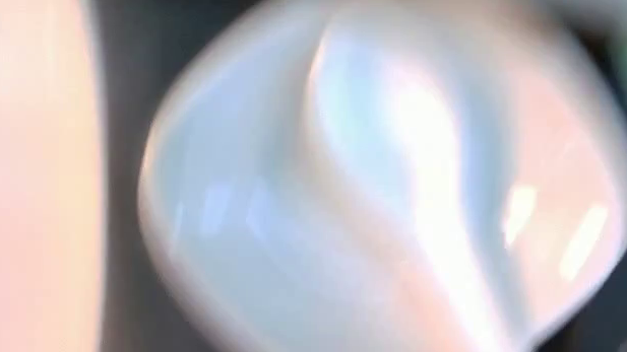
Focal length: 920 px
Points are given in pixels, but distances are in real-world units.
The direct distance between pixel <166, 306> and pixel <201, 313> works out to 0.9 cm.
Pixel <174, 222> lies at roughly 22.9 cm from the camera.
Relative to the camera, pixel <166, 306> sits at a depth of 23.5 cm.
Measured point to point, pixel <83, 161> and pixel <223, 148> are 3.4 cm apart.
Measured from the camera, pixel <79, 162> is 22.6 cm away.
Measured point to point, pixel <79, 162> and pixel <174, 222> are 2.7 cm apart.
